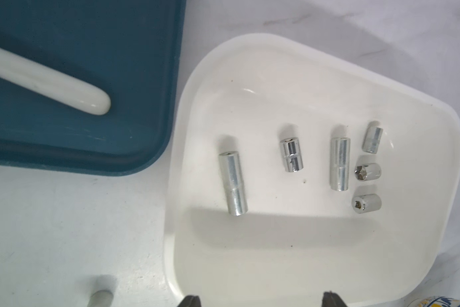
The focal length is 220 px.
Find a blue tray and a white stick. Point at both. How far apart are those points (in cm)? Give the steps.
Blue tray: at (29, 121), depth ~ 13.5 cm
White stick: at (19, 65), depth ~ 11.9 cm
Gap across the image ~ 2.7 cm
Depth gap = 13.5 - 11.9 = 1.6 cm
Total distance = sqrt(gap across the image**2 + depth gap**2) = sqrt(2.7**2 + 1.6**2) = 3.1 cm
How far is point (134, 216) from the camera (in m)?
0.169
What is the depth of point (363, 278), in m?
0.216
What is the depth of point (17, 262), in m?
0.148
